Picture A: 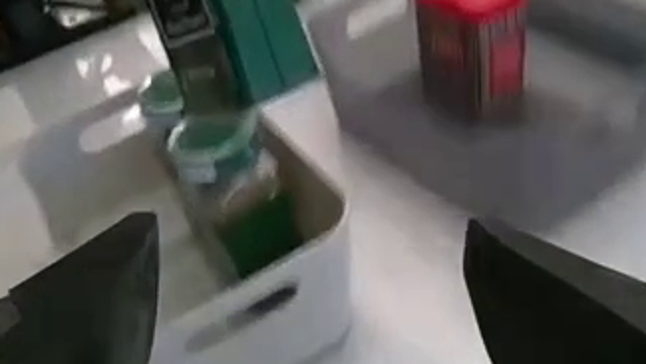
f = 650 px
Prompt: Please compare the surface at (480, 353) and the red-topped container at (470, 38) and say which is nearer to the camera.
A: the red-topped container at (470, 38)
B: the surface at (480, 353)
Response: B

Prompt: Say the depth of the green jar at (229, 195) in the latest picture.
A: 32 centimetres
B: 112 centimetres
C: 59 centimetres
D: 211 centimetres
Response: A

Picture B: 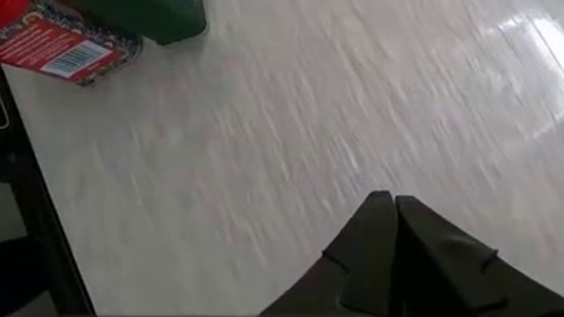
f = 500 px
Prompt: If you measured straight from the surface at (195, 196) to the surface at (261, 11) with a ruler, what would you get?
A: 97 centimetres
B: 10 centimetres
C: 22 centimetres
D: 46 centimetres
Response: B

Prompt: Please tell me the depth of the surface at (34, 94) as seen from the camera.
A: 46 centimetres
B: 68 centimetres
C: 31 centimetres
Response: C

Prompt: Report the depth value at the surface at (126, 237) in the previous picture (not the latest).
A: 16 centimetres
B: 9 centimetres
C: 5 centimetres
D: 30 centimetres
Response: B

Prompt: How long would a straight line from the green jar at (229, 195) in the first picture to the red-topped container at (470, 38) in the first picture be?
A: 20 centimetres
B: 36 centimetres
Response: A

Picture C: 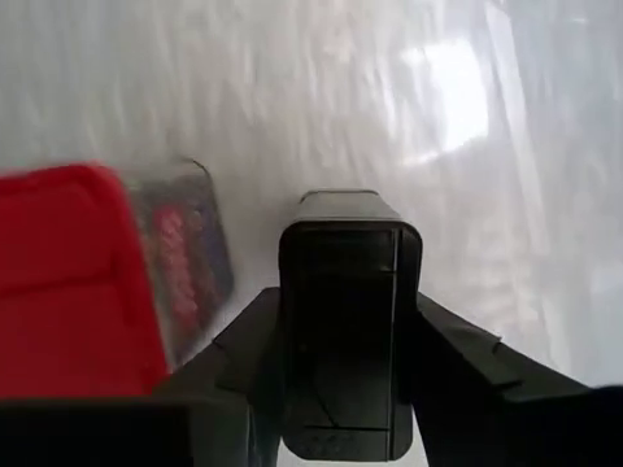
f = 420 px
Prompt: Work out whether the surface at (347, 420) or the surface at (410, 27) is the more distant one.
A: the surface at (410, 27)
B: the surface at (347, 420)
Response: A

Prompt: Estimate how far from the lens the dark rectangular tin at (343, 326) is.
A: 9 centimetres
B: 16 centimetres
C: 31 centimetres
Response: A

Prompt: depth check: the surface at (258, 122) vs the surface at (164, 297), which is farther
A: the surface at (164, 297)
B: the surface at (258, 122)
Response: B

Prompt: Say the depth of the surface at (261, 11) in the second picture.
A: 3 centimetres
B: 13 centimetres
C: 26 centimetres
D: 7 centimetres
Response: C

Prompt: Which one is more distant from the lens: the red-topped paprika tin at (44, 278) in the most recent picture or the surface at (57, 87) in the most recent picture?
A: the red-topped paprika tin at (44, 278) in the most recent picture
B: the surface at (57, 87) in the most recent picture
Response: B

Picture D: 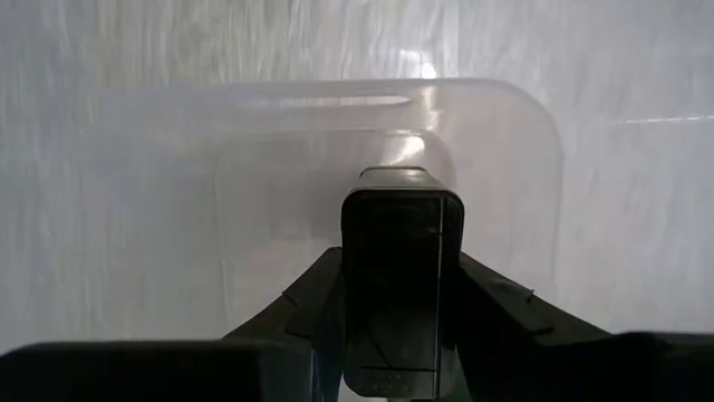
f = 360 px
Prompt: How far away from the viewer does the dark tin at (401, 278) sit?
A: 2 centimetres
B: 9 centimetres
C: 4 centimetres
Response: B

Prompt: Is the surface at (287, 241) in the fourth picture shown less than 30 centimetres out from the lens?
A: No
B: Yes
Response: B

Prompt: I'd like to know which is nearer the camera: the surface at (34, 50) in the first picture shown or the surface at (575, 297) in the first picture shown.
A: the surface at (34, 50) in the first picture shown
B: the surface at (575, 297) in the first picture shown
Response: B

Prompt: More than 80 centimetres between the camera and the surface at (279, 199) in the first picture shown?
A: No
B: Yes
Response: A

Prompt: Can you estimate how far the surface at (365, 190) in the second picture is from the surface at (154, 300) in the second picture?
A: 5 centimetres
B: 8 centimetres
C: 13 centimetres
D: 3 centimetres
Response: C

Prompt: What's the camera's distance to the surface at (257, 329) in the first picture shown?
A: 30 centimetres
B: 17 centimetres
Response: A

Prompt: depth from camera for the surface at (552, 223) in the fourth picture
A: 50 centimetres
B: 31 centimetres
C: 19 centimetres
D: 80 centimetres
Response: C

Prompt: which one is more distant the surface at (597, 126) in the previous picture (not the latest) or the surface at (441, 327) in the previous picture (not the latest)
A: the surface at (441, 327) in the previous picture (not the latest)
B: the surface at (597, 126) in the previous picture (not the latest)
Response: B

